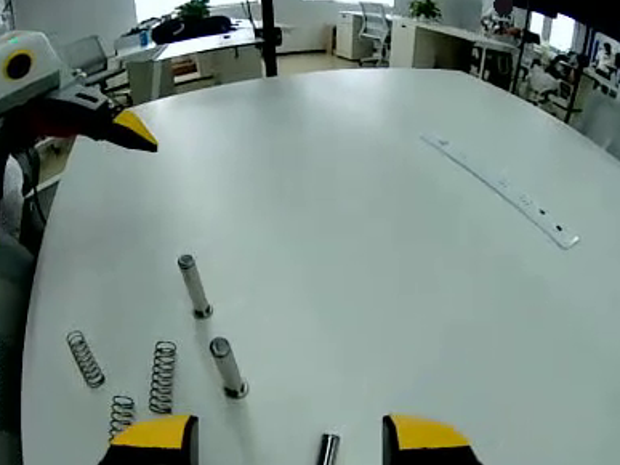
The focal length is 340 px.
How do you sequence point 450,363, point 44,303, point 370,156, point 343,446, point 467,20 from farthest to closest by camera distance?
point 467,20 → point 370,156 → point 44,303 → point 450,363 → point 343,446

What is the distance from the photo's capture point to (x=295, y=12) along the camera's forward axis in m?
4.110

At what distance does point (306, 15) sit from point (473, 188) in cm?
488.3

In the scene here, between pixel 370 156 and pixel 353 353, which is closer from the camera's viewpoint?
pixel 353 353

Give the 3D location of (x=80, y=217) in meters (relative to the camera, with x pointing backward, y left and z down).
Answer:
(-0.354, 0.284, -0.025)

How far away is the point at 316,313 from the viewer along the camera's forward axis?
257 mm

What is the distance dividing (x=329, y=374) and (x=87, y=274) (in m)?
0.249

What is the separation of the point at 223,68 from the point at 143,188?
2.565 m

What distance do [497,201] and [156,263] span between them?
40.3cm

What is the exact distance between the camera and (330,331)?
245 millimetres

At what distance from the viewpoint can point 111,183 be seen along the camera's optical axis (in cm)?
41.3

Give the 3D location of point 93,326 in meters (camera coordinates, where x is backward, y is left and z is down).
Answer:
(-0.237, 0.183, 0.076)

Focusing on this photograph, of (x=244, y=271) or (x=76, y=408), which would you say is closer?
(x=76, y=408)

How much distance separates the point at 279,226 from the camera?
1.105 feet

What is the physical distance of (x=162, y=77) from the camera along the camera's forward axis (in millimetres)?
1905

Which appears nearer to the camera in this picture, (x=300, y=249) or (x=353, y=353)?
(x=353, y=353)

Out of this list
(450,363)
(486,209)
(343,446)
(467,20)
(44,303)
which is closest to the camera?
(343,446)

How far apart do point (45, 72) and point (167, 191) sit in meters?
0.214

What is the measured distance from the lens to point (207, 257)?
302mm

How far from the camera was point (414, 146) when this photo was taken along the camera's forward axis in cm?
49.1

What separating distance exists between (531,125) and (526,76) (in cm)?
357.1

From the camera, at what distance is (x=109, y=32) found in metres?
3.150

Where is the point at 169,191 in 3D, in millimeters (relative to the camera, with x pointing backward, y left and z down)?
(-390, 172, -53)
